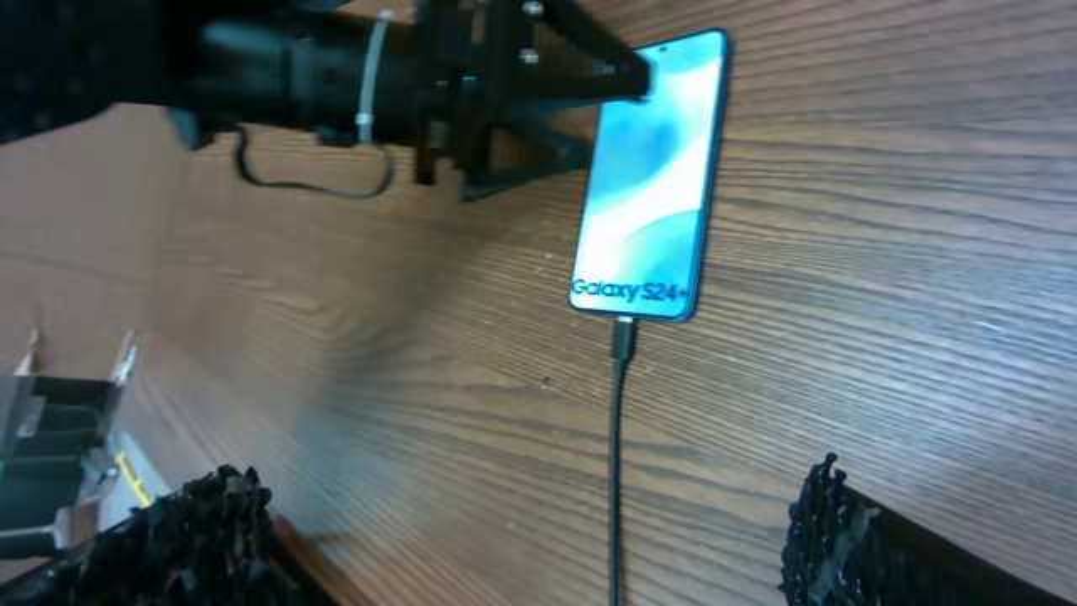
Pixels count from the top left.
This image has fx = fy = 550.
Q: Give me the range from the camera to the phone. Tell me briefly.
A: The depth of the phone is 0.294 m.
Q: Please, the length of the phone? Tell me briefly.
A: The estimated length of the phone is 0.156 m.
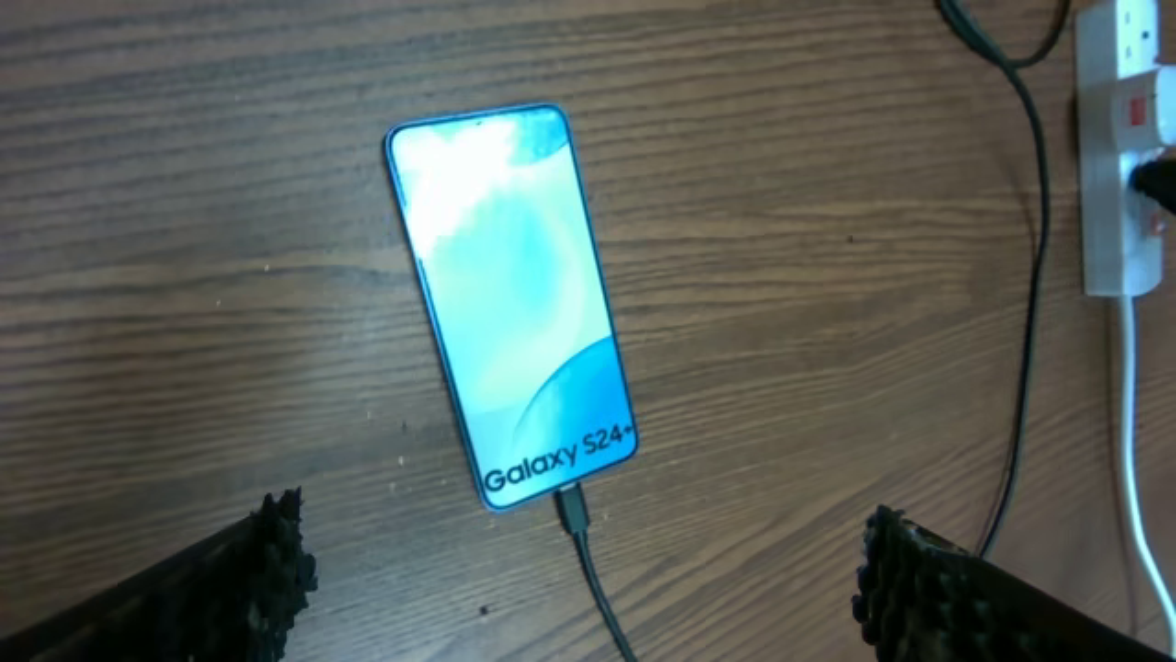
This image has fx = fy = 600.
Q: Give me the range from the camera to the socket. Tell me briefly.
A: The depth of the socket is 0.401 m.
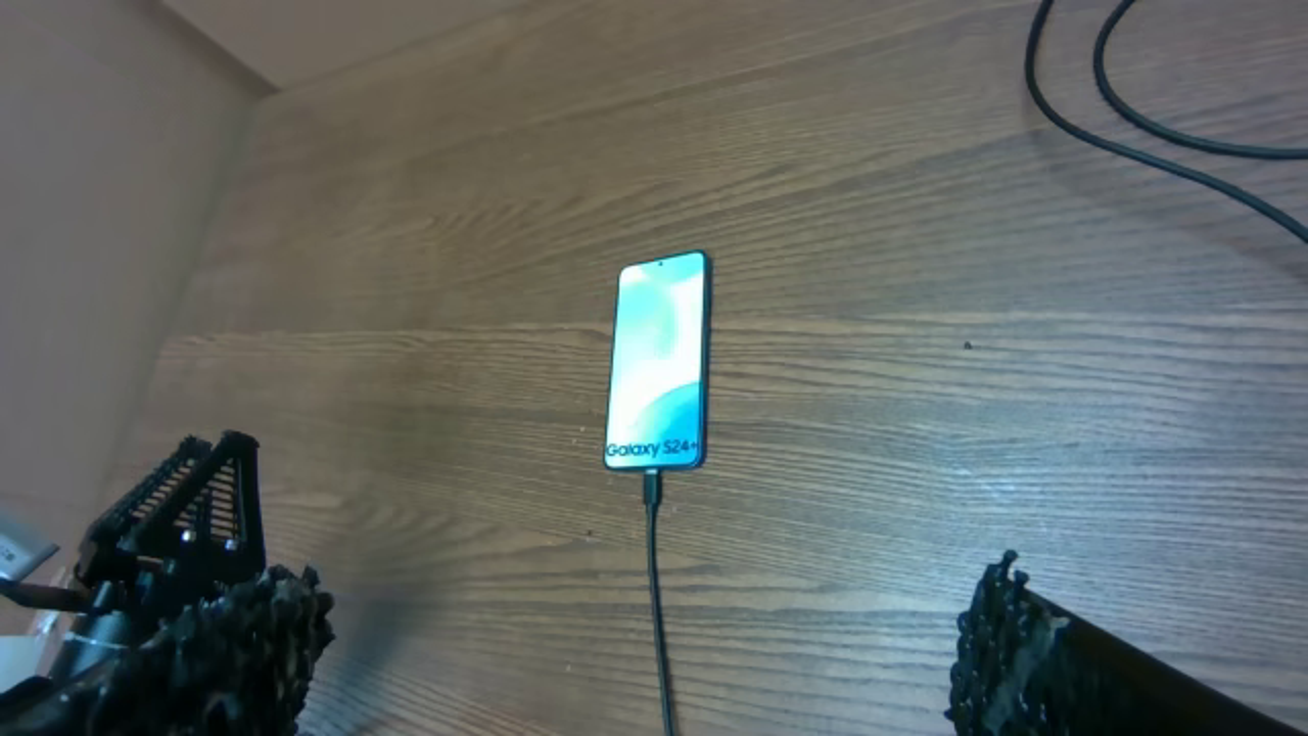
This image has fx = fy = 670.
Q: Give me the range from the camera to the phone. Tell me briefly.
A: The depth of the phone is 0.483 m.
